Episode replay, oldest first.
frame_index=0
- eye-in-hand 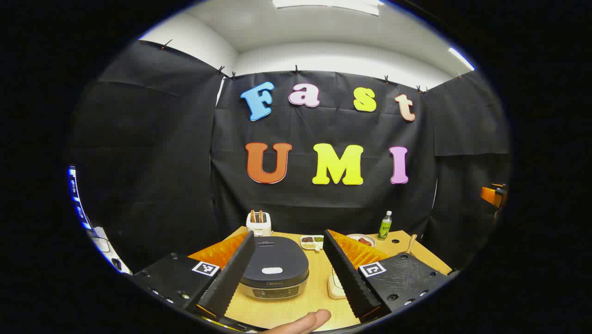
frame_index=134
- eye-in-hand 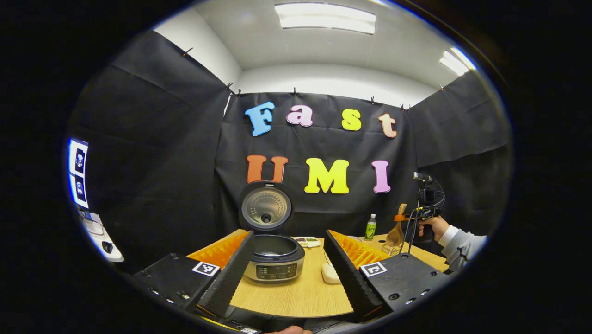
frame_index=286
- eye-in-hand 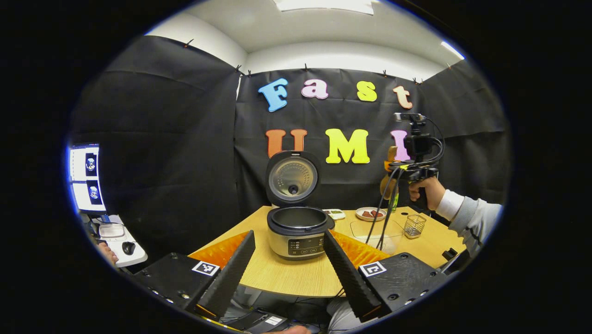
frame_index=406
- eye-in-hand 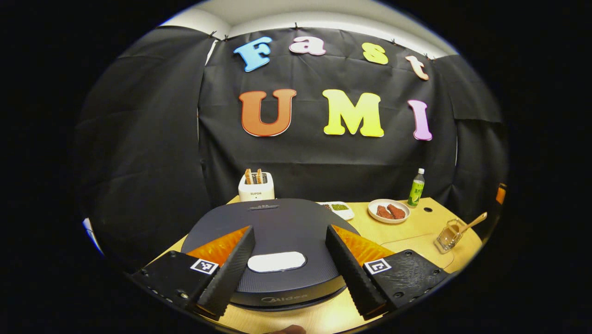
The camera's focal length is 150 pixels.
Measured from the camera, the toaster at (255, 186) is 46 cm away.
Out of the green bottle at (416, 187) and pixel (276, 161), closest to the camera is the green bottle at (416, 187).
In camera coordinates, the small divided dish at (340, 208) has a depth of 59 cm.
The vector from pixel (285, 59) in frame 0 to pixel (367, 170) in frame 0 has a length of 129 cm.
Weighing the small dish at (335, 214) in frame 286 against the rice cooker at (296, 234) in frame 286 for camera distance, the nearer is the rice cooker.
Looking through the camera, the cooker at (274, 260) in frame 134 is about 33 cm away.
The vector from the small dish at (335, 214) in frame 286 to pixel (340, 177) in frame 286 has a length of 34 cm.
